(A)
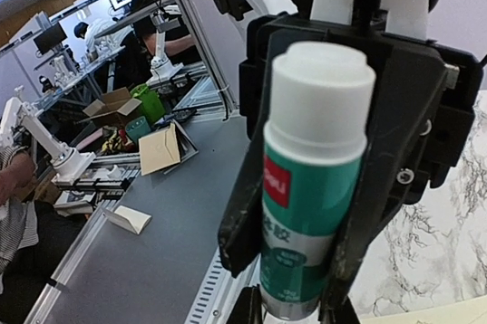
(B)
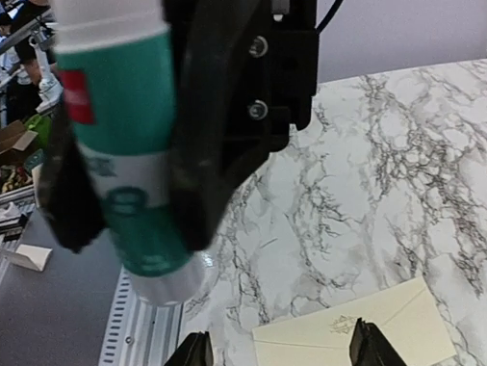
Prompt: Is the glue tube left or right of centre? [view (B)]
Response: left

